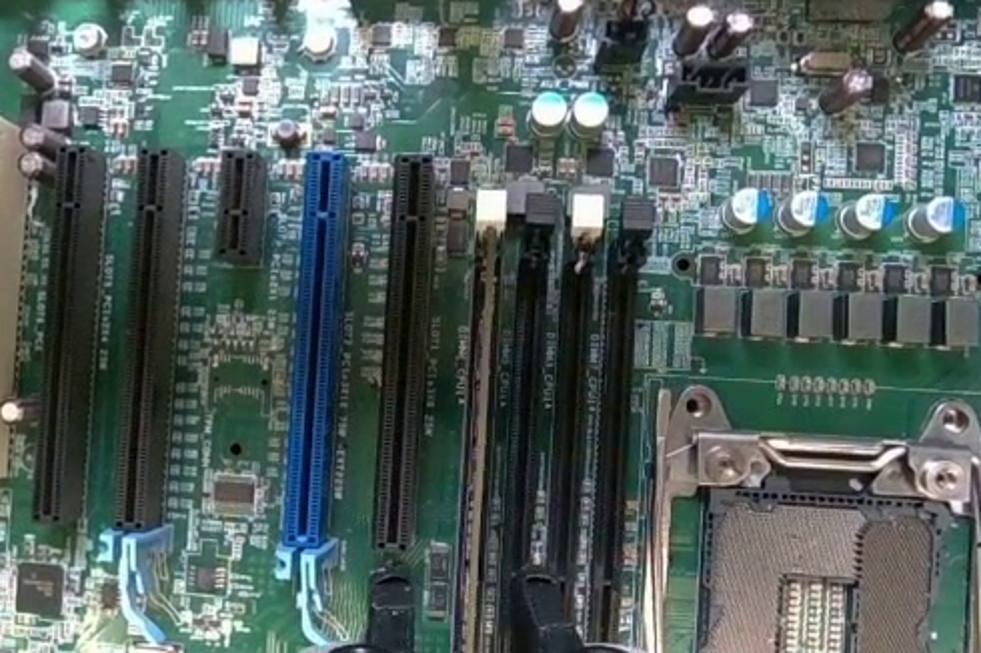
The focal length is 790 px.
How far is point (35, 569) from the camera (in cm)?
19.3
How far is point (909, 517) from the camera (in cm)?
17.3
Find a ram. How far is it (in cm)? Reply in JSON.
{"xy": [473, 487], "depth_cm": 18.2}
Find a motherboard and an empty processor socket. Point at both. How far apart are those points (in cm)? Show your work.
Motherboard: at (223, 445), depth ~ 19.1 cm
Empty processor socket: at (821, 585), depth ~ 17.6 cm
Difference across the image ~ 14.1 cm
Depth difference = 19.1 - 17.6 = 1.5 cm
Total distance = sqrt(difference across the image**2 + depth difference**2) = sqrt(14.1**2 + 1.5**2) = 14.2 cm
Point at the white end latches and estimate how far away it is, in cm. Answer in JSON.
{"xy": [489, 209], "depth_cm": 16.8}
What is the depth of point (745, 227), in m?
0.176
